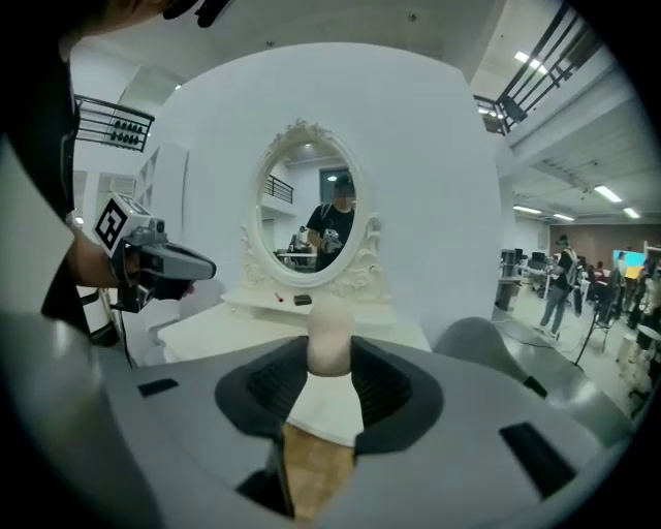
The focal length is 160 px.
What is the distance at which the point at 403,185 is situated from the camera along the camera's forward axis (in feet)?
1.625

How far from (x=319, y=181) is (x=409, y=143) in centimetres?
38.6

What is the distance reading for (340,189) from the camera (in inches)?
22.88

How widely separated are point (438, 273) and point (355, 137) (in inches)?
23.70

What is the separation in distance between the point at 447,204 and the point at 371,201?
0.943 ft

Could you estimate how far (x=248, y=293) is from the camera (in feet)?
2.244

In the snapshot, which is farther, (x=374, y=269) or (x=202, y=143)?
(x=202, y=143)

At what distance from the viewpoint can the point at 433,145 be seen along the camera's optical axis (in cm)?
44.3

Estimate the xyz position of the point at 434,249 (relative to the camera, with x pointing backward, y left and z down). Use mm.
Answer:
(-504, -382, -48)

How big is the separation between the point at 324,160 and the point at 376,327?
65.1 centimetres

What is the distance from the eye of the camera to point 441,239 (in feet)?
1.617

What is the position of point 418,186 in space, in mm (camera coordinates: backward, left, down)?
(-483, -322, -275)

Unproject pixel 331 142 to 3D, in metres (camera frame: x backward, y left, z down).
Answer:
(-0.518, -0.007, -0.470)

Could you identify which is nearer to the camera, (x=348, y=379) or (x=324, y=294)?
(x=348, y=379)

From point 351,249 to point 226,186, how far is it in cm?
72.6

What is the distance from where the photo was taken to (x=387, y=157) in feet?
1.605

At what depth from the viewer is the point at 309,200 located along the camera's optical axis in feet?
2.090

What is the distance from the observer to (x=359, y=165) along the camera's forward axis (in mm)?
513

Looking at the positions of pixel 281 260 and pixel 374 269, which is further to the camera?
pixel 281 260

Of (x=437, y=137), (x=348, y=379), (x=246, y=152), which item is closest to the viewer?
(x=348, y=379)

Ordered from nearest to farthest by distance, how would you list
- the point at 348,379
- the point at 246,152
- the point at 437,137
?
the point at 348,379 < the point at 437,137 < the point at 246,152

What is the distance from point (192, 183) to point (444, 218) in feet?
4.552

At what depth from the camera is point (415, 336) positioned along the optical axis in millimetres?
481
